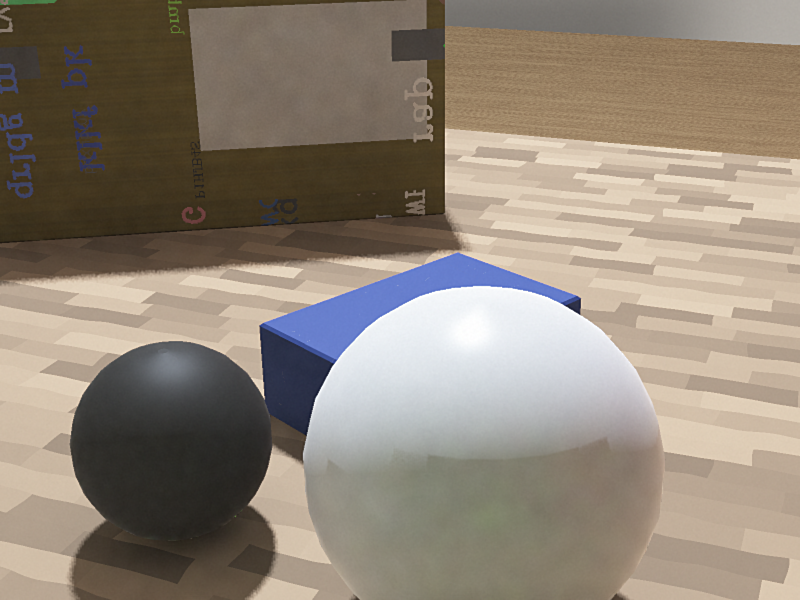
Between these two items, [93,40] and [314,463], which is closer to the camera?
[314,463]

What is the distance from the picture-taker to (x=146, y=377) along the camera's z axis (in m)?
0.231

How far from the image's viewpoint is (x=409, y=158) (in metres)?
0.431

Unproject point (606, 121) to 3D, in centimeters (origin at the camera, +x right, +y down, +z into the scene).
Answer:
(63.2, -54.6, 348.8)

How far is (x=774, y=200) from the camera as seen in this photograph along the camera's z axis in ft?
1.483

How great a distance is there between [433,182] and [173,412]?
22.7 cm

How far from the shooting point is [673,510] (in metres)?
0.257

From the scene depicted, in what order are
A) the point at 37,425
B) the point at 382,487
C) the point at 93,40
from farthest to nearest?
the point at 93,40 → the point at 37,425 → the point at 382,487

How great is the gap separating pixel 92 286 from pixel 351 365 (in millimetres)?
205

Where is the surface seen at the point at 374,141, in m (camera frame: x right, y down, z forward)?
(-0.010, -0.059, 0.427)

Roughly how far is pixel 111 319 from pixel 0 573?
0.129 m

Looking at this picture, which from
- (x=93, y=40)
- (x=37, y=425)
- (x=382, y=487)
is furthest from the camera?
(x=93, y=40)

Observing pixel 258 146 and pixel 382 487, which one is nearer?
pixel 382 487

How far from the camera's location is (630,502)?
0.190m

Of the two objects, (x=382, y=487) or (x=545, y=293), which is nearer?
(x=382, y=487)

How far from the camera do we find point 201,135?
41.6 cm

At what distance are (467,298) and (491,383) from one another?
0.022m

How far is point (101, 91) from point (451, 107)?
10.923 ft

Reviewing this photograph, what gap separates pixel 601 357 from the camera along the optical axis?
0.643 feet

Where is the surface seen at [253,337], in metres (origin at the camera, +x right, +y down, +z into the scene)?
(-0.044, 0.011, 0.344)

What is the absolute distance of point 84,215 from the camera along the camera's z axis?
0.421 meters

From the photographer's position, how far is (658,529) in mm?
250

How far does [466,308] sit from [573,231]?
23.3 cm
